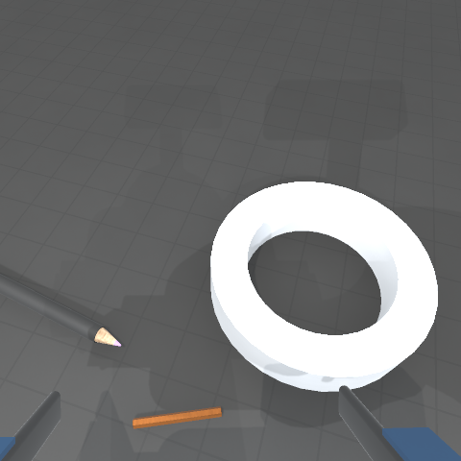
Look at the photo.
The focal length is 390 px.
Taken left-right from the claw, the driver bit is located 1.1 centimeters left.
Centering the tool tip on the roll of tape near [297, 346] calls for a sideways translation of 4.3 centimeters right.
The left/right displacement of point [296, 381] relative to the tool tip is 4.4 centimeters right.
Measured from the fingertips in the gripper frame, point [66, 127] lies 10.1 centimeters left, 14.1 centimeters up and 15.4 centimeters forward.
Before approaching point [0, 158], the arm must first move 14.1 centimeters left and 11.3 centimeters up.
